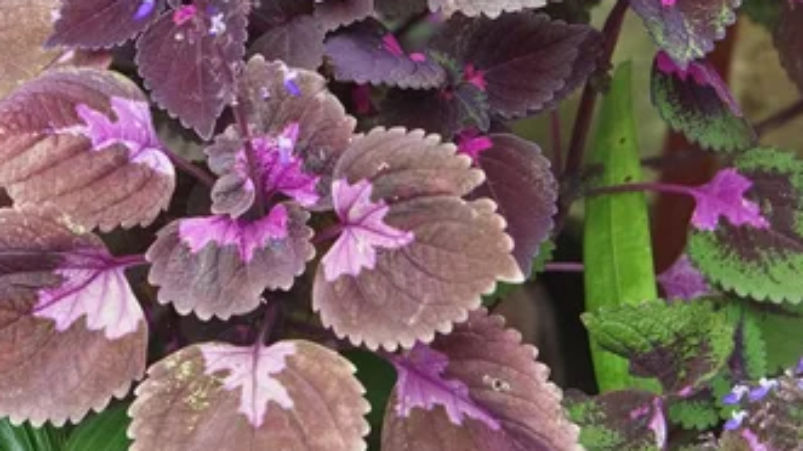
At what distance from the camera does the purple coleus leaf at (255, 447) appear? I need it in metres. 0.857 m
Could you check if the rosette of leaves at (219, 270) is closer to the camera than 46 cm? no
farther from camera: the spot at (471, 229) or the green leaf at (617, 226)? the green leaf at (617, 226)
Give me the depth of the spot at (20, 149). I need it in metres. 0.889 m
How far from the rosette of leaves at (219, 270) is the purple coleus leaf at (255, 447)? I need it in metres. 0.060 m
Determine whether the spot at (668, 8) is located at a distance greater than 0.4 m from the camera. yes
